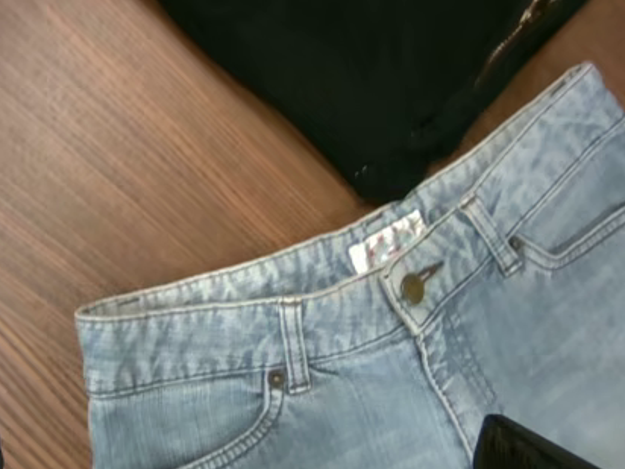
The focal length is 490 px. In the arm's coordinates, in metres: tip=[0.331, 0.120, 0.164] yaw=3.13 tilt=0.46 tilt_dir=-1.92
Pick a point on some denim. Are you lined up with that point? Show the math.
Denim: pixel (296, 387)
Going straight down, the gripper lands at: (188, 323)
Gap right in the image ≈ 0.061 m
Gap up in the image ≈ -0.039 m
Image right, in the arm's axes = (cos(yaw), sin(yaw)) = (cos(3.13), sin(3.13)) = (-1.000, 0.012)
Image up, in the arm's axes = (-sin(yaw), cos(yaw)) = (-0.012, -1.000)
Move = gap right · image right + gap up · image up = 0.061 · (-1.000, 0.012) + (-0.039) · (-0.012, -1.000) = (-0.061, 0.040) m
Goal = tip + move = (0.331, 0.120) + (-0.061, 0.040) = (0.270, 0.160) m
Distance to move = √((-0.061)² + 0.040²) = 0.073 m
Lined up (within 0.02 m)? 0.073 ≥ 0.02, so no
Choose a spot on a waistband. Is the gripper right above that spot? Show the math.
Waistband: pixel (279, 311)
Going straight down, the gripper lands at: (188, 323)
Gap right in the image ≈ 0.051 m
Gap up in the image ≈ 0.005 m
Image right, in the arm's axes = (cos(yaw), sin(yaw)) = (cos(3.13), sin(3.13)) = (-1.000, 0.012)
Image up, in the arm's axes = (-sin(yaw), cos(yaw)) = (-0.012, -1.000)
Move = gap right · image right + gap up · image up = 0.051 · (-1.000, 0.012) + 0.005 · (-0.012, -1.000) = (-0.051, -0.004) m
Goal = tip + move = (0.331, 0.120) + (-0.051, -0.004) = (0.280, 0.116) m
Distance to move = √((-0.051)² + (-0.004)²) = 0.051 m
Lined up (within 0.02 m)? 0.051 ≥ 0.02, so no
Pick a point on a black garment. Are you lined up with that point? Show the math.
Black garment: pixel (381, 66)
Going straight down, the gripper lands at: (188, 323)
Gap right in the image ≈ 0.092 m
Gap up in the image ≈ 0.130 m
Image right, in the arm's axes = (cos(yaw), sin(yaw)) = (cos(3.13), sin(3.13)) = (-1.000, 0.012)
Image up, in the arm's axes = (-sin(yaw), cos(yaw)) = (-0.012, -1.000)
Move = gap right · image right + gap up · image up = 0.092 · (-1.000, 0.012) + 0.130 · (-0.012, -1.000) = (-0.094, -0.129) m
Goal = tip + move = (0.331, 0.120) + (-0.094, -0.129) = (0.237, -0.009) m
Distance to move = √((-0.094)² + (-0.129)²) = 0.160 m
Lined up (within 0.02 m)? 0.160 ≥ 0.02, so no
